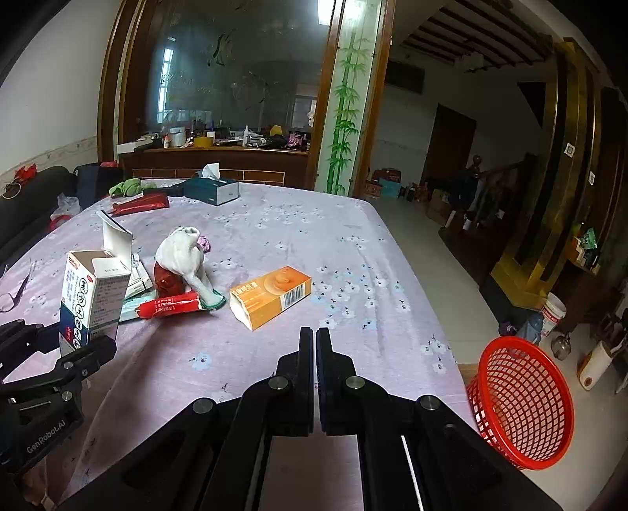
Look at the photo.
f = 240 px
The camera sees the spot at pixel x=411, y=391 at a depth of 0.207m.
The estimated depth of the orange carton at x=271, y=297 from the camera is 0.279m.
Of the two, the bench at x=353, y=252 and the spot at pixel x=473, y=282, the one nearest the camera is the bench at x=353, y=252.
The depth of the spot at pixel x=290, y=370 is 0.093m.
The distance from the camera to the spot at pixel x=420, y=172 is 4.127m.
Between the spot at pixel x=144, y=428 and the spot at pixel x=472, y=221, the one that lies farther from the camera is the spot at pixel x=472, y=221.
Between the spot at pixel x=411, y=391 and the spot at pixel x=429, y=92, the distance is 5.117m.
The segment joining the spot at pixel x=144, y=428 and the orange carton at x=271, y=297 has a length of 0.201m.
